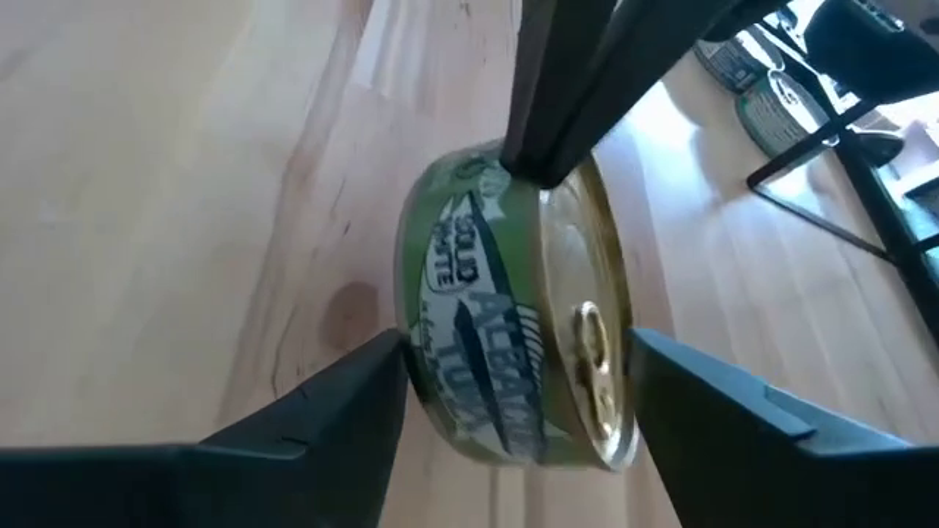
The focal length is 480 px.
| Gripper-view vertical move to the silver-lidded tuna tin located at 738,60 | up |
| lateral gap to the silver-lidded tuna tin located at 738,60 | right by 22 centimetres |
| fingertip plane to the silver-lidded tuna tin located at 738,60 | 37 centimetres |
